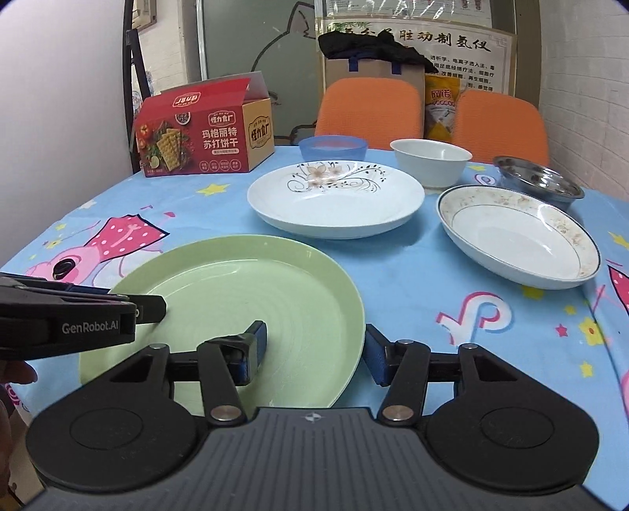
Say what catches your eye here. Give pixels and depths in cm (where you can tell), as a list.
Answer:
- steel bowl (539, 183)
- blue bowl (332, 147)
- green plate (244, 291): 18.4 cm
- gold-rimmed plate (519, 236): 25.5 cm
- red cracker box (201, 142): 42.7 cm
- white bowl (433, 161): 32.3 cm

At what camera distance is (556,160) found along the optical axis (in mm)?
851

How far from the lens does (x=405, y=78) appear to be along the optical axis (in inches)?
39.77

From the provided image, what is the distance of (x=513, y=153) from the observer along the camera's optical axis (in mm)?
767

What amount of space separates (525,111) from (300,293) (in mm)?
1043

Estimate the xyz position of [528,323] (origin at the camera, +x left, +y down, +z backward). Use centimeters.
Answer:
(-15.1, 4.8, -16.3)

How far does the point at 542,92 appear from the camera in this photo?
89.5 centimetres

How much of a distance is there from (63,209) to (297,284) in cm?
69.4

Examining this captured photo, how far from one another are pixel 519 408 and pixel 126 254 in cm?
32.4

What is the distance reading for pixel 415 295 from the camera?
19.9cm

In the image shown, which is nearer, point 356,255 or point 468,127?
point 356,255

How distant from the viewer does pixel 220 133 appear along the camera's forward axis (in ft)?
1.360

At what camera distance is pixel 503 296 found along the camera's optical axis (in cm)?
18.9

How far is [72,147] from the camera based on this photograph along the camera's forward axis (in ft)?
1.602

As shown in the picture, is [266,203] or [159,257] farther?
[266,203]

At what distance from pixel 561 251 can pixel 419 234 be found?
160 millimetres

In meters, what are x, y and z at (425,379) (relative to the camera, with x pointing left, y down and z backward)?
(-0.030, 0.033, -0.071)

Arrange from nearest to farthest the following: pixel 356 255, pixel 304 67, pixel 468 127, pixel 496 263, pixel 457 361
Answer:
1. pixel 457 361
2. pixel 496 263
3. pixel 356 255
4. pixel 468 127
5. pixel 304 67
